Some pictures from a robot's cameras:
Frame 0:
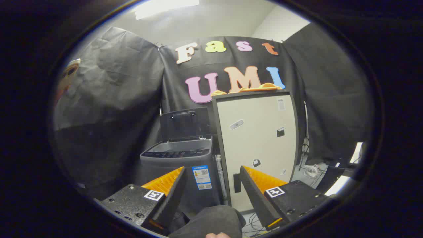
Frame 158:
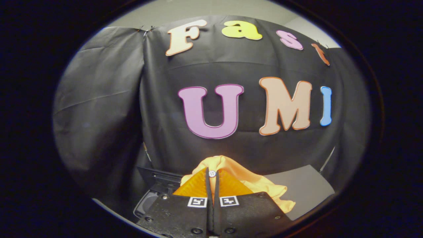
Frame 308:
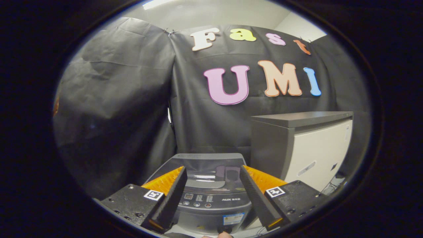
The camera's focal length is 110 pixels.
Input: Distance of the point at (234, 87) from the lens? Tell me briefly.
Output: Around 47.4 cm.
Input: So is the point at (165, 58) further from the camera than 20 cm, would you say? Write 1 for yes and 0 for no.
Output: 1
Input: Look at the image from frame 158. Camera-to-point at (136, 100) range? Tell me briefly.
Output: Looks like 43.6 cm.
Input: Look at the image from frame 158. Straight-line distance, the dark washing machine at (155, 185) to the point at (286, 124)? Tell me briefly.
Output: About 70.8 cm.
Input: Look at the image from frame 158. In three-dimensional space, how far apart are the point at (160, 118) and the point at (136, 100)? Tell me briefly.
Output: approx 17.9 cm
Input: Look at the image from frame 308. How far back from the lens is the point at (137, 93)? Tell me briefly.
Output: The depth is 36.5 cm.
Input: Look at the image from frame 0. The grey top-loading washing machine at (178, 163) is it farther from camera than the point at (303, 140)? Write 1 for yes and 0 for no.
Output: 0
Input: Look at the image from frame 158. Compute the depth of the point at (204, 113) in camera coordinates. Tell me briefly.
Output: I'd say 50.6 cm.
